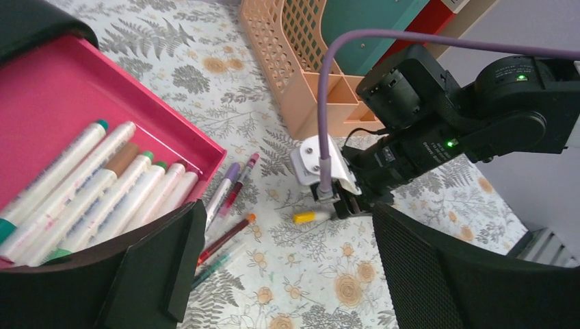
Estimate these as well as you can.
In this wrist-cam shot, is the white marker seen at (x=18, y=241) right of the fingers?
No.

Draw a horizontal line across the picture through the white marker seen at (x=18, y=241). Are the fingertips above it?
Yes.

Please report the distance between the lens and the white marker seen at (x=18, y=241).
The z-distance from the camera to the white marker seen at (x=18, y=241) is 6.9 inches.

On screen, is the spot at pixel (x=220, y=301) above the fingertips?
No.

